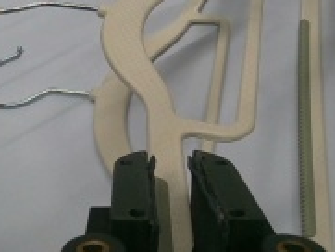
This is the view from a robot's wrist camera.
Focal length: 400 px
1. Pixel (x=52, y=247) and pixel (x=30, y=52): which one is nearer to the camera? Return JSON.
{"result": "pixel (x=52, y=247)"}
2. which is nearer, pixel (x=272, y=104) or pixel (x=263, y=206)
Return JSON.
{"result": "pixel (x=263, y=206)"}
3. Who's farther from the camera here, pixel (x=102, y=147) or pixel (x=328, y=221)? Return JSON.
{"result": "pixel (x=102, y=147)"}
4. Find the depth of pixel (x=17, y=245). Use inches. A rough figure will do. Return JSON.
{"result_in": 7}
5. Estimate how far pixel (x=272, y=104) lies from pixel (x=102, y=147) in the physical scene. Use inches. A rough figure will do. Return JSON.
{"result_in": 4}
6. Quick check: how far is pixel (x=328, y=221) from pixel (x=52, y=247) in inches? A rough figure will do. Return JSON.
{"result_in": 5}
